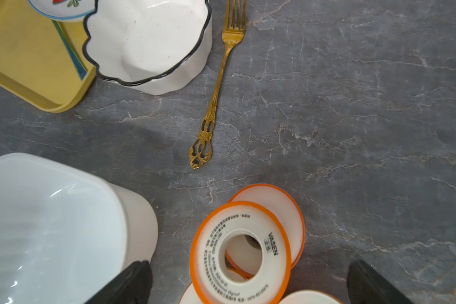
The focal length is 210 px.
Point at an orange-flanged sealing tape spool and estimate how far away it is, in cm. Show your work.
Location: (239, 301)
Edge pixels: (190, 261), (290, 261)
Span in the image = 290 − 190 = 100 px
True span ≈ 6.9 cm
Depth = focal length × true span ÷ span in the image = 210 × 6.9 ÷ 100 = 14.5 cm
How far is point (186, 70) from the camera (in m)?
0.211
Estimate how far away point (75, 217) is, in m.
0.221
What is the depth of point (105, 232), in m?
0.212
